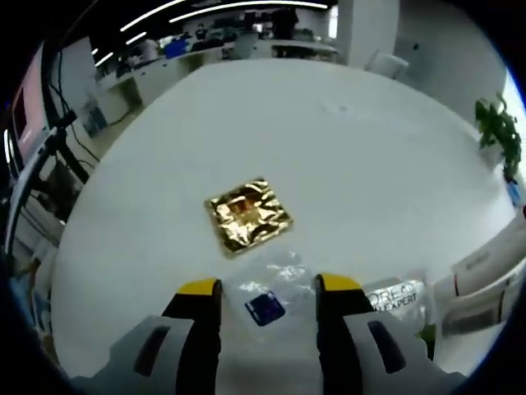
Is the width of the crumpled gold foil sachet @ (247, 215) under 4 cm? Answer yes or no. no
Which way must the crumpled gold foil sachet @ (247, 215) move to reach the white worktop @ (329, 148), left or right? right
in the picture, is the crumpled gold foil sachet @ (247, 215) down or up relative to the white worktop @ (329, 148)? down
